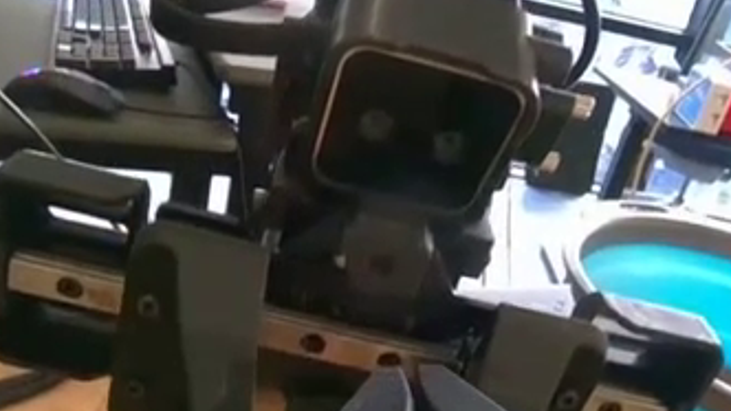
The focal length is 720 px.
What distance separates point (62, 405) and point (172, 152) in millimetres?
382

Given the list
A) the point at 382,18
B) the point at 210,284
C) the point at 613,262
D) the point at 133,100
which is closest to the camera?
the point at 210,284

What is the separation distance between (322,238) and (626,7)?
3600 millimetres

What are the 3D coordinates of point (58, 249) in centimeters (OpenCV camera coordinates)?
(-7.3, 1.0, 16.7)

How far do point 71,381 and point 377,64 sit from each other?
1.379ft

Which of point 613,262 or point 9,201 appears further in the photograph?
point 613,262

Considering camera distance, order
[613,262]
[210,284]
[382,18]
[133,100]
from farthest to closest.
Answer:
[133,100], [613,262], [382,18], [210,284]

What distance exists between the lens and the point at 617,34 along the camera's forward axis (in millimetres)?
3462

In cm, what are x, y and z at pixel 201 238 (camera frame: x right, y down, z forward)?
(-3.4, 0.7, 14.7)

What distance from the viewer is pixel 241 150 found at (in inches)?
32.50

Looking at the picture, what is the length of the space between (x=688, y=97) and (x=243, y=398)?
87.15 inches

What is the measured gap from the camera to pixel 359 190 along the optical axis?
0.575 ft

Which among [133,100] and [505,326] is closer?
[505,326]

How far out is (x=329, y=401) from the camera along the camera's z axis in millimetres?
179

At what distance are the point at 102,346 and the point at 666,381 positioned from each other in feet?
0.468

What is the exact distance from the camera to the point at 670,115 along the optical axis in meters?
2.131

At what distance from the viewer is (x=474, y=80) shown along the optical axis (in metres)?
0.165

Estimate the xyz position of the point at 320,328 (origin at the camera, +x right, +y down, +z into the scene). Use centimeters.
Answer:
(-1.1, 3.0, 16.9)

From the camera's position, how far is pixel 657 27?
3446mm

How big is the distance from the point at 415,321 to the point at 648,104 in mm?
2260

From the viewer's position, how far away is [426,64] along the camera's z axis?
16.4cm

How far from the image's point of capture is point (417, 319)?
177 mm

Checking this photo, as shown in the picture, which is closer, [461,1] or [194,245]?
[194,245]
